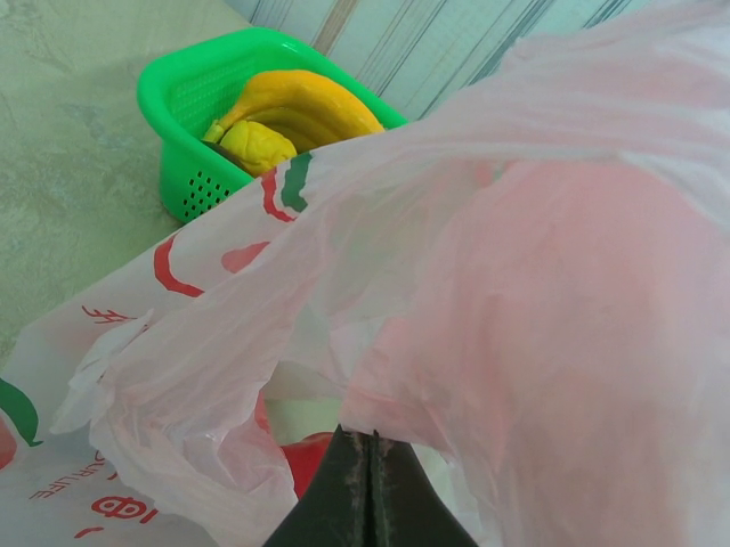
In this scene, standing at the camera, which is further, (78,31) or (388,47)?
(388,47)

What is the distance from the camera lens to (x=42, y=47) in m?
0.392

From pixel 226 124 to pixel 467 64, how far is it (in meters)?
0.428

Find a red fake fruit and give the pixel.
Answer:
[299,465]

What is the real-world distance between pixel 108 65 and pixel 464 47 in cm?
47.1

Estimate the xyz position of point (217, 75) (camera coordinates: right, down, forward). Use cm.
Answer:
(-12.0, -16.3, 37.0)

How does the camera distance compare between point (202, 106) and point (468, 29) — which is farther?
point (468, 29)

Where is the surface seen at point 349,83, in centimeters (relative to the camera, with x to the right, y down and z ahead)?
(-1.2, -20.0, 47.5)

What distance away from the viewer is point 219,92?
38.5 cm

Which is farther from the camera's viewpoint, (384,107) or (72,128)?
(384,107)

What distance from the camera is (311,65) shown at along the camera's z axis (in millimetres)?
467

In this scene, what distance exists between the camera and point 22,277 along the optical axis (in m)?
0.265

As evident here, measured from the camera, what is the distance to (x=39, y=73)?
0.371 meters

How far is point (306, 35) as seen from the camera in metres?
0.701

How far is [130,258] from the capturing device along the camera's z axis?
31.6 centimetres

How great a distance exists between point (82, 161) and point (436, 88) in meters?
0.519

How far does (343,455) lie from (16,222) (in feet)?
1.019

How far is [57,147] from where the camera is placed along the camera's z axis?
13.23 inches
